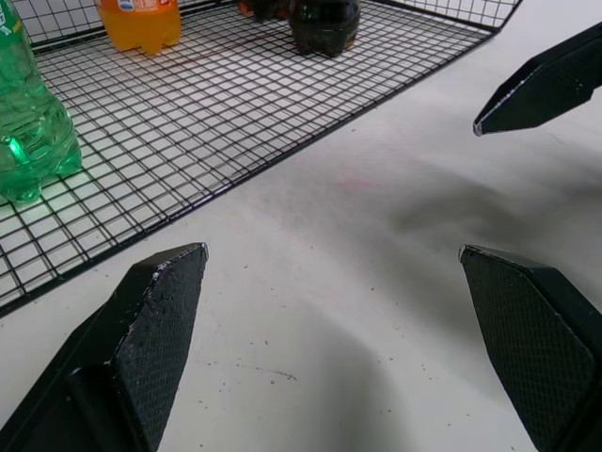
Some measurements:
How far off is pixel (562, 47) from pixel (549, 297), in cm? -> 11.6cm
Distance of pixel (562, 47) from camera < 30cm? Answer yes or no. -> Yes
Would you say pixel (245, 35) is behind pixel (549, 297), depth-wise, from the camera's view? Answer yes or no. -> Yes
What distance separates pixel (359, 42) from the camera, in cm? -> 34.5cm
